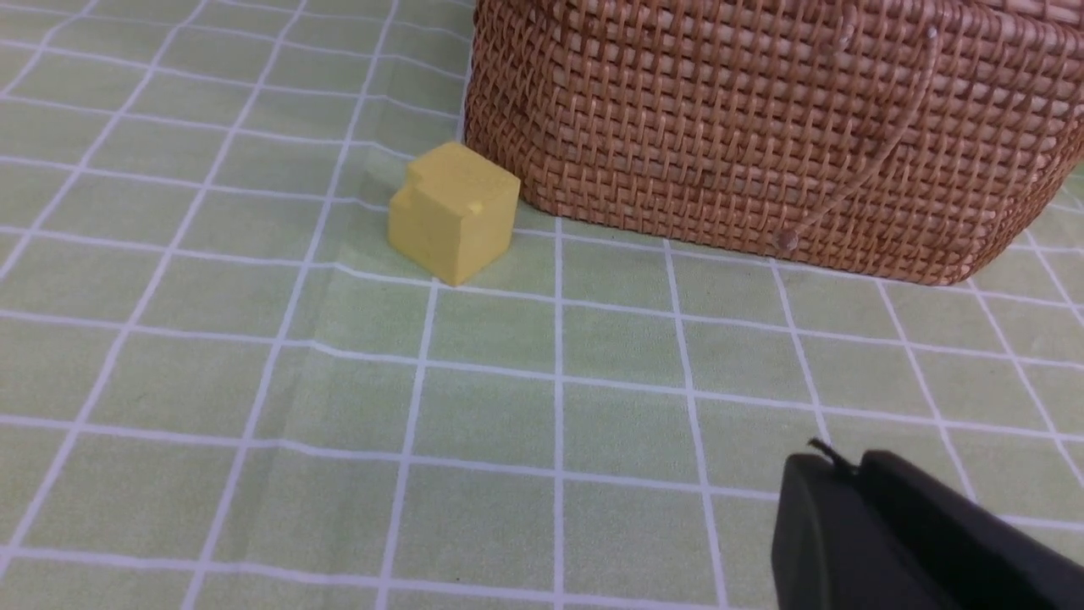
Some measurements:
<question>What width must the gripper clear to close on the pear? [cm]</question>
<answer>I don't see any pear in this image.</answer>
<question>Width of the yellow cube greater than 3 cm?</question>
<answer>yes</answer>
